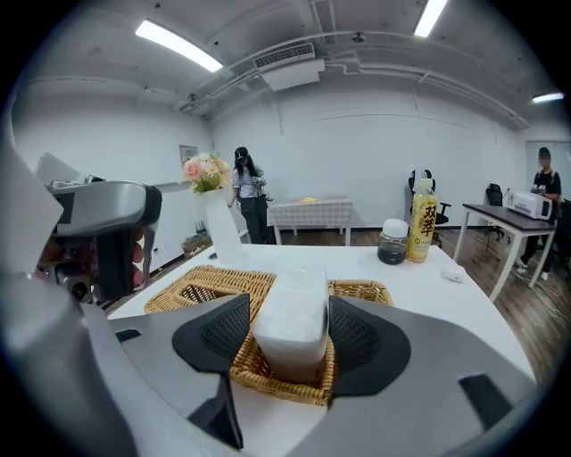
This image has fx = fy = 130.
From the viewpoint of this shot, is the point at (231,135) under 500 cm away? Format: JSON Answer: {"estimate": true}
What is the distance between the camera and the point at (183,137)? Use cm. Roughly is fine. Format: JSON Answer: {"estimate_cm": 197}
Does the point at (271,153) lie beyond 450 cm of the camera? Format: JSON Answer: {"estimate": false}
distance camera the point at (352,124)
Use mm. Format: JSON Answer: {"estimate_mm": 1834}
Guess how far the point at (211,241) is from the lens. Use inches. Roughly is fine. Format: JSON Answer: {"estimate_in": 99}
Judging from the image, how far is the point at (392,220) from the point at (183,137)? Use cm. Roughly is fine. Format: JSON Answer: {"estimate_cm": 334}
